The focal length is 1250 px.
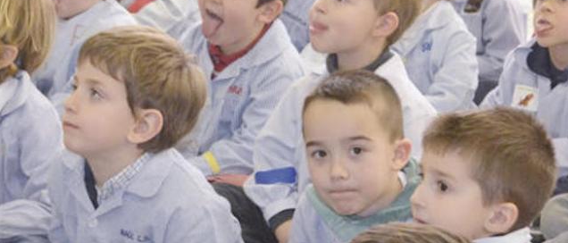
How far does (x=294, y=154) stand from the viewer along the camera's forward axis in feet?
9.89

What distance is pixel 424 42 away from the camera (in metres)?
3.80

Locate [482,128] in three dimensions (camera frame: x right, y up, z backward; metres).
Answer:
(0.37, -0.01, -2.30)

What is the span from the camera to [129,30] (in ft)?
8.33

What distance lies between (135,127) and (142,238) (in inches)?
8.7

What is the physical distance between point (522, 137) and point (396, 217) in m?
0.31

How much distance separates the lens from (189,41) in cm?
367

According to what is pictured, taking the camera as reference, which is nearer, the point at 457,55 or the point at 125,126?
the point at 125,126

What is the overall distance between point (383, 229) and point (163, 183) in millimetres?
719

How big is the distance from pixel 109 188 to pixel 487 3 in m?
2.20

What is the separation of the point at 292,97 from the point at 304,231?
1.87 feet

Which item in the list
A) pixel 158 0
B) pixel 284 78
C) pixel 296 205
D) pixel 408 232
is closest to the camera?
pixel 408 232

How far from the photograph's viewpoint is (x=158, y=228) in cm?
239

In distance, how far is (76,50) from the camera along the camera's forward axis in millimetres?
3625

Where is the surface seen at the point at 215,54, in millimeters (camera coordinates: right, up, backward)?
(-193, 188, -3524)

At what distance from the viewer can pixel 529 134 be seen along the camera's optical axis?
2353 mm

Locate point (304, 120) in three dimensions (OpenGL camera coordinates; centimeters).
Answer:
(4, 0, -249)

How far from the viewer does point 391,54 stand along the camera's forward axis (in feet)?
10.1

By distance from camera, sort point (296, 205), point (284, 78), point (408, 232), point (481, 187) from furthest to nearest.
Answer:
point (284, 78) → point (296, 205) → point (481, 187) → point (408, 232)

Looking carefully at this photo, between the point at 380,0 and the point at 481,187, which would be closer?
the point at 481,187

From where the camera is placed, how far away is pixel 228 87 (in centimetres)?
345

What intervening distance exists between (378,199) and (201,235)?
362 millimetres

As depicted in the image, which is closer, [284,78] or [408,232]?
[408,232]
